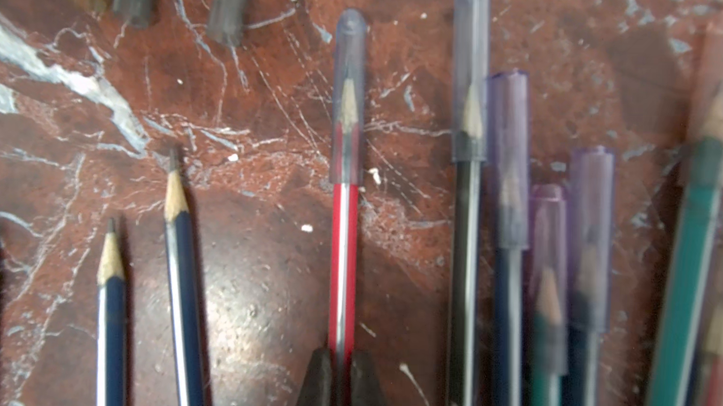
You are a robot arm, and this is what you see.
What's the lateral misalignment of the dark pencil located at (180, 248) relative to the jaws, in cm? That's 4.7 cm to the left.
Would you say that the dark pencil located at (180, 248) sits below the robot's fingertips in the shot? No.
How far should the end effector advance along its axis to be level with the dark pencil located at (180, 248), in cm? That'd be 1.5 cm.
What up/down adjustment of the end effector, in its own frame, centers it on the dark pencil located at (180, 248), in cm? It's 2.7 cm up in the gripper's frame.
